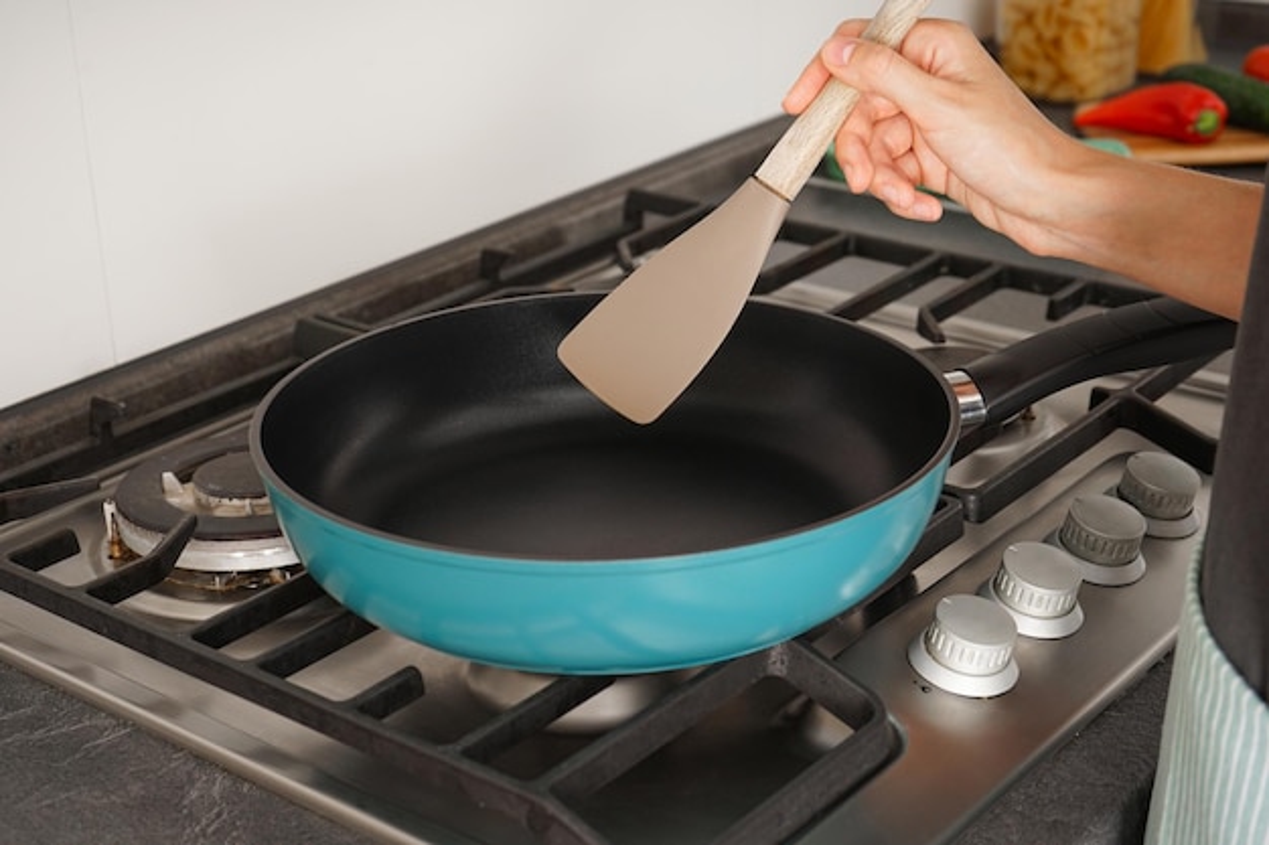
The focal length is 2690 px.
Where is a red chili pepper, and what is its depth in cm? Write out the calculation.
Position in the image: (1162, 112)
Edge pixels: (1077, 112), (1227, 112)
Span in the image = 1227 - 1077 = 150 px
Physical span ≈ 9.5 cm
Distance from the camera = focal length · physical span / span in the image = 2690 · 9.5 / 150 = 170.4 cm
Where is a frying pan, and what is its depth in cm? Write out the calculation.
Position in the image: (631, 505)
Edge pixels: (282, 521), (1231, 343)
Span in the image = √((1231 - 282)² + (521 - 343)²) = 966 px
Physical span ≈ 41.9 cm
Distance from the camera = focal length · physical span / span in the image = 2690 · 41.9 / 966 = 116.7 cm
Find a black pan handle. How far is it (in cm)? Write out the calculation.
Position in the image: (1091, 353)
Edge pixels: (957, 392), (1235, 323)
Span in the image = √((1235 - 957)² + (392 - 323)²) = 286 px
Physical span ≈ 12.8 cm
Distance from the camera = focal length · physical span / span in the image = 2690 · 12.8 / 286 = 120.4 cm
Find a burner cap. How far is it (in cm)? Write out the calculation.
Position in the image: (203, 479)
Edge pixels: (118, 487), (264, 493)
Span in the image = √((264 - 118)² + (493 - 487)²) = 146 px
Physical span ≈ 6.4 cm
Distance from the camera = focal length · physical span / span in the image = 2690 · 6.4 / 146 = 117.9 cm
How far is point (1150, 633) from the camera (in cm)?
110.9
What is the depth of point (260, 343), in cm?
134.9
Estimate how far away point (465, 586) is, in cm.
97.0
